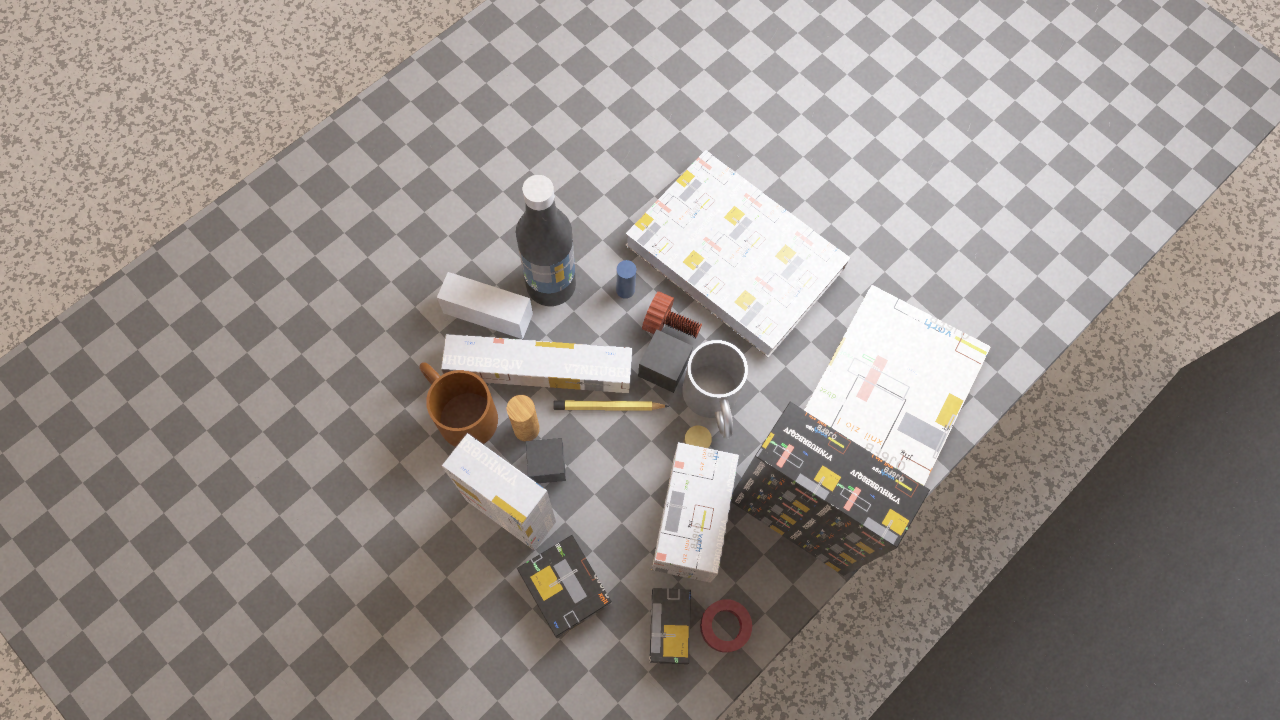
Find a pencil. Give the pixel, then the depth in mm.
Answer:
(607,405), 1114 mm

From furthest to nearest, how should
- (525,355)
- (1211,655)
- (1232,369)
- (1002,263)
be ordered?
(1232,369), (1002,263), (525,355), (1211,655)

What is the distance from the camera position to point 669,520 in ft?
3.294

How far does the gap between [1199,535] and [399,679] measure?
889mm

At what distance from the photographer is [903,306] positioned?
1162mm

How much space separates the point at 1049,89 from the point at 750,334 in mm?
543

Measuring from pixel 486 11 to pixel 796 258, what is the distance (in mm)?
536

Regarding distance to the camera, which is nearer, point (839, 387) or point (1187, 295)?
point (839, 387)

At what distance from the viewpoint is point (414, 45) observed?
2.088 meters

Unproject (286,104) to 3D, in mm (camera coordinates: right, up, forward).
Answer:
(-734, 530, 2031)

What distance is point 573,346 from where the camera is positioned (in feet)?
3.628

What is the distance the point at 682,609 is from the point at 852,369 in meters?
0.339

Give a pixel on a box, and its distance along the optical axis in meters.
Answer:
(501, 491), 0.914 meters

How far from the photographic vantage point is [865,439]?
3.631 feet

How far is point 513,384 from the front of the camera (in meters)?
1.128

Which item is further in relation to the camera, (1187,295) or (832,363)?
(1187,295)

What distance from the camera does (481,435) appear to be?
107.3cm

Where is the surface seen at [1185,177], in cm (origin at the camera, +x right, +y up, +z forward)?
(69.6, 23.3, 124.7)

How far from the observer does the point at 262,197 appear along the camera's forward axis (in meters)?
1.197
